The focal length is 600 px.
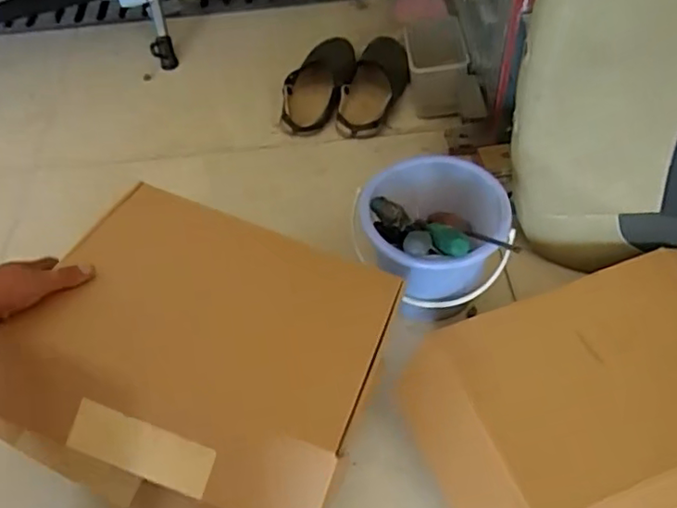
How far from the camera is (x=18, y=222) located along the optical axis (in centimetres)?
113.3

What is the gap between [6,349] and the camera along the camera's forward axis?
596mm

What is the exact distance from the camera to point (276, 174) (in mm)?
1083

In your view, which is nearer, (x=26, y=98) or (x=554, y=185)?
(x=554, y=185)

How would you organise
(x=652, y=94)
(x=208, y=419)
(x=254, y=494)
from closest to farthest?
1. (x=254, y=494)
2. (x=208, y=419)
3. (x=652, y=94)

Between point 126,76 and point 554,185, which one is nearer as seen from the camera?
point 554,185

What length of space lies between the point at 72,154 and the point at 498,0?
0.815 meters

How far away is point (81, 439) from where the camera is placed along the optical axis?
1.836ft

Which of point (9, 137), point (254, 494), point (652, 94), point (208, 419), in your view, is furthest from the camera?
point (9, 137)

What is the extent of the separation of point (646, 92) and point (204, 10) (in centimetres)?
110.1

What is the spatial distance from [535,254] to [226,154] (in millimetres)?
585

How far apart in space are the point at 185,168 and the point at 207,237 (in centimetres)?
43.4

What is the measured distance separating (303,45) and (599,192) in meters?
0.728

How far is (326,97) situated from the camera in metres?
1.172

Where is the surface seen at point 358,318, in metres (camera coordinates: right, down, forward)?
(0.023, 0.075, 0.685)

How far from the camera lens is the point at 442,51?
1.233 meters

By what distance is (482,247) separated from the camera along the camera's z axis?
2.410 ft

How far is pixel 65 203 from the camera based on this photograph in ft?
3.638

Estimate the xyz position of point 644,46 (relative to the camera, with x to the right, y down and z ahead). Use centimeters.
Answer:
(34.3, -23.2, 67.9)

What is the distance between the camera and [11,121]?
4.044 feet

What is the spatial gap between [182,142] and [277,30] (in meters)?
0.400

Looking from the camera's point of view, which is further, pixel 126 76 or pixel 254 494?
pixel 126 76

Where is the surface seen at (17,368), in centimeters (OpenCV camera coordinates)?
(-31.6, 11.3, 58.9)
